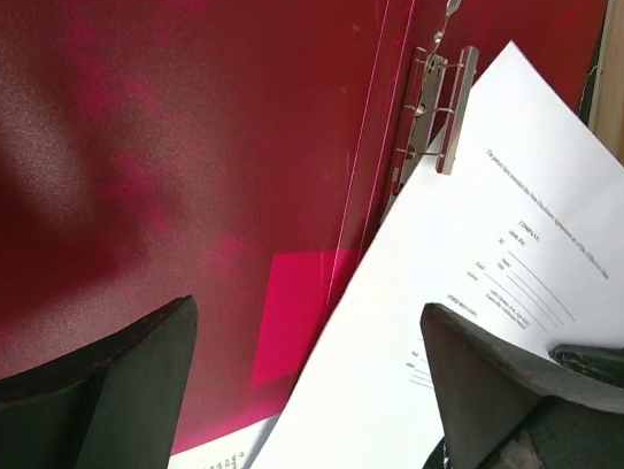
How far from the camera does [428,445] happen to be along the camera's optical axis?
1.249 ft

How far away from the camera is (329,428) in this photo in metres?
0.287

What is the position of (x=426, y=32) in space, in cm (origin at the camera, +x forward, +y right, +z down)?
(25.2, 6.4, -11.2)

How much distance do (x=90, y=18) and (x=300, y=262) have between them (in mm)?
139

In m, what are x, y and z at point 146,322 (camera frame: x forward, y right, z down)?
(0.117, -0.044, 0.023)

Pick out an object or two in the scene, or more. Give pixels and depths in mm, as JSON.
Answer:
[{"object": "metal clip", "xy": [437, 100], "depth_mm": 251}]

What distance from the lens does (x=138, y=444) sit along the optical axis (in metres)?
0.098

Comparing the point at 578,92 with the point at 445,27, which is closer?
the point at 445,27

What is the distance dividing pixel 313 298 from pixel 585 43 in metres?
0.323

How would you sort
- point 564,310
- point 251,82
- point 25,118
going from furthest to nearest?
1. point 564,310
2. point 251,82
3. point 25,118

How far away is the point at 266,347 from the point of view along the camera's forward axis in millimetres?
235

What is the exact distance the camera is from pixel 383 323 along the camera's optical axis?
0.288m

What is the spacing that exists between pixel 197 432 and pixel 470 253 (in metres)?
0.206

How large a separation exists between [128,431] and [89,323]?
0.098m

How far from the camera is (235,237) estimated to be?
20.8cm

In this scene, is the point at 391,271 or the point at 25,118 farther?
the point at 391,271

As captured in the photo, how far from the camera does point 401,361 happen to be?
1.024ft

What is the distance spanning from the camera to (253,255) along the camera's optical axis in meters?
0.217
